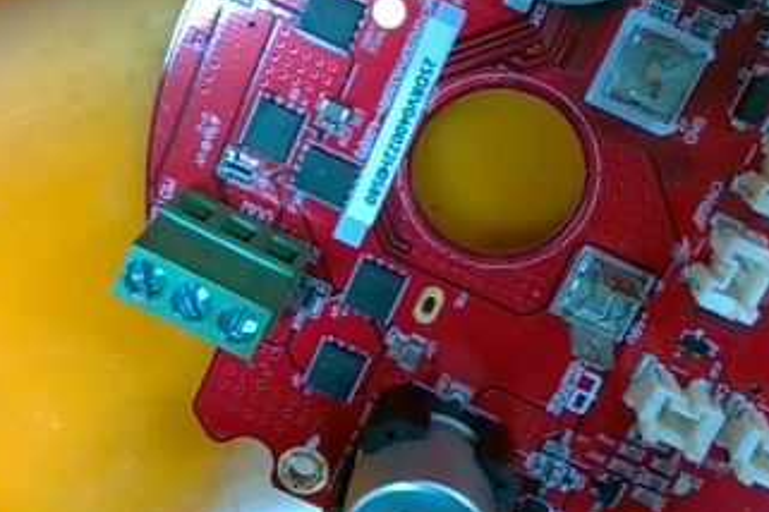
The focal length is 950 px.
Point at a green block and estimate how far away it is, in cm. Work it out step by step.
Location: (204, 266)
Endpoints: (141, 235), (283, 305)
Size in pixels = √((283 − 141)² + (305 − 235)²) = 158 px
Real size ≈ 1.5 cm
Depth = focal length × real size ÷ size in pixels = 950 × 1.5 ÷ 158 = 9.0 cm
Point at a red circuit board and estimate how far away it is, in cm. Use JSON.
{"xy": [576, 441], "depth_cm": 10.6}
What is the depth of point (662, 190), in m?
0.096
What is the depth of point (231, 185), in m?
0.100
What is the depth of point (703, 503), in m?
0.107
